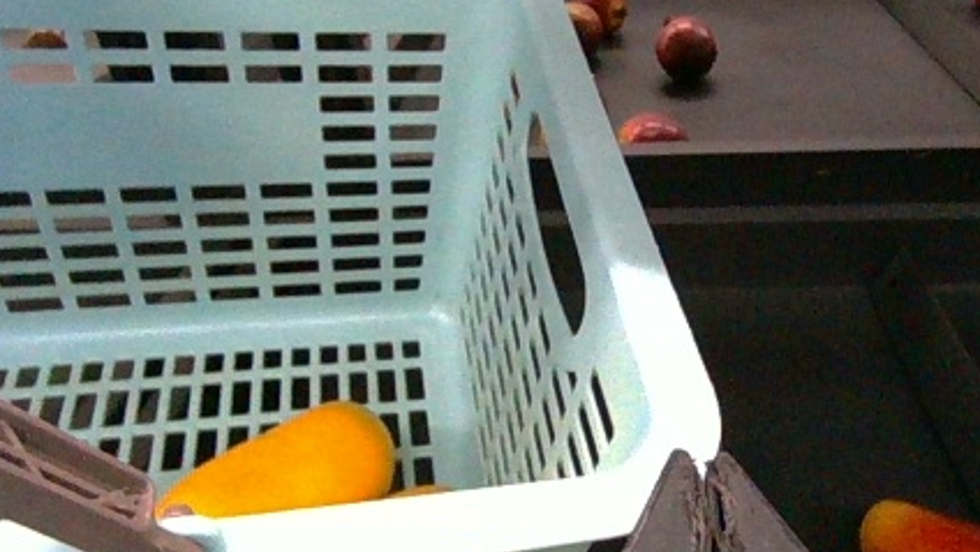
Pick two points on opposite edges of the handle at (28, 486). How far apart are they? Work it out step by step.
True size ~ 1.8 cm
Edges: (11, 519), (57, 431)
Size in pixels = sqrt((57 - 11)**2 + (519 - 431)**2) = 99 px
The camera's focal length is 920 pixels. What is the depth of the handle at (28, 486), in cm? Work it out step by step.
Depth = focal length * true size / size in pixels = 920 * 1.8 / 99 = 16.7 cm
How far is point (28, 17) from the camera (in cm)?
36.0
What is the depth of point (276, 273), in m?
0.47
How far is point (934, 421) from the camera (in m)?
0.66
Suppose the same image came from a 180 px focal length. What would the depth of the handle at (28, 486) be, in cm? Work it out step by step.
Depth = focal length * true size / size in pixels = 180 * 1.8 / 99 = 3.3 cm
